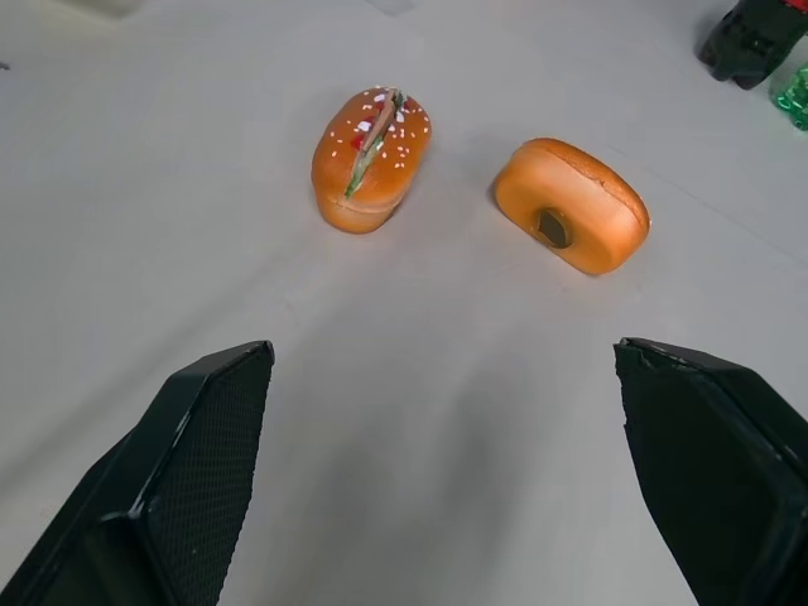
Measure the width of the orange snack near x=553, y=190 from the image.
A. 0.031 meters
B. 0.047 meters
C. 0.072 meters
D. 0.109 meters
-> B
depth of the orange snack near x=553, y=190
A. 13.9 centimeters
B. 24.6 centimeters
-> B
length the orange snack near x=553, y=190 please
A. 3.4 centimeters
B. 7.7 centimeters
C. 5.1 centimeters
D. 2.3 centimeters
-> B
